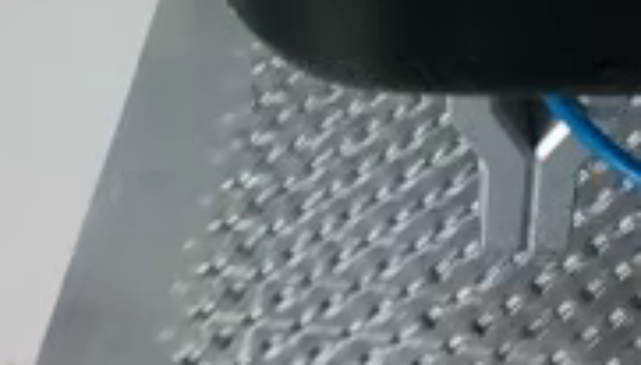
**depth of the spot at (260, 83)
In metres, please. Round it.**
0.48 m

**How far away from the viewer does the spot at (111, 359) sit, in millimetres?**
437 mm

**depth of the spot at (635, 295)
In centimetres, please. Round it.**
40 cm

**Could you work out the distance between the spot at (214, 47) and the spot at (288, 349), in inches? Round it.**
6 in

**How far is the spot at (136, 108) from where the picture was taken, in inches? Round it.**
19 in

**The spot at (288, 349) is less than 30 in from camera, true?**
yes

